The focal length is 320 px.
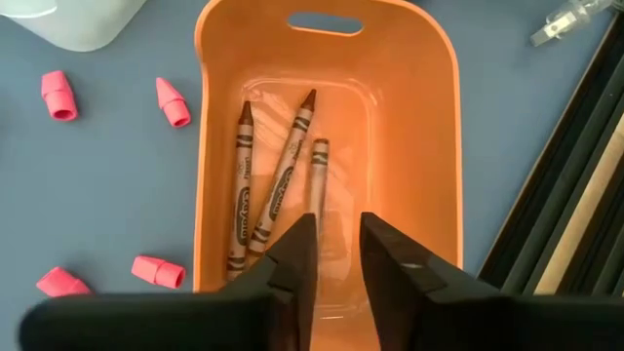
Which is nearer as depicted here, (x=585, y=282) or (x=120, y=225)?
(x=120, y=225)

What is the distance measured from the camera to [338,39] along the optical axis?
147 millimetres

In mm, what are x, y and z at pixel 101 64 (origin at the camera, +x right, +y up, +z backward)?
(-105, 54, -157)

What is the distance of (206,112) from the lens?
12.8 centimetres

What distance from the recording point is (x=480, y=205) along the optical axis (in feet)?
0.638

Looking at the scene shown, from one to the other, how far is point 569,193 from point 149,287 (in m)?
0.244

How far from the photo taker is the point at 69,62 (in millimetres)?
154

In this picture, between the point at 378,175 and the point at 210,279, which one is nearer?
the point at 210,279

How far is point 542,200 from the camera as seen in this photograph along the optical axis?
191 millimetres

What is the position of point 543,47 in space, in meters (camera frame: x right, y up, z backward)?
(0.156, 0.085, -0.212)

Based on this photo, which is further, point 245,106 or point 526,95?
point 526,95

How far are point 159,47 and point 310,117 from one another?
86 mm

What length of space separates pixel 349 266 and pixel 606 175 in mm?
183

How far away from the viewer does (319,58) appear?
0.160 m

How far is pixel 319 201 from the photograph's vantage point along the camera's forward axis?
0.168m

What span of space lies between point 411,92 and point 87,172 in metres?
0.161

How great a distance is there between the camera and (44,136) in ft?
0.492

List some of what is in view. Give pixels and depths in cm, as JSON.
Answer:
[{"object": "orange tray", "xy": [428, 146], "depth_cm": 14.2}]
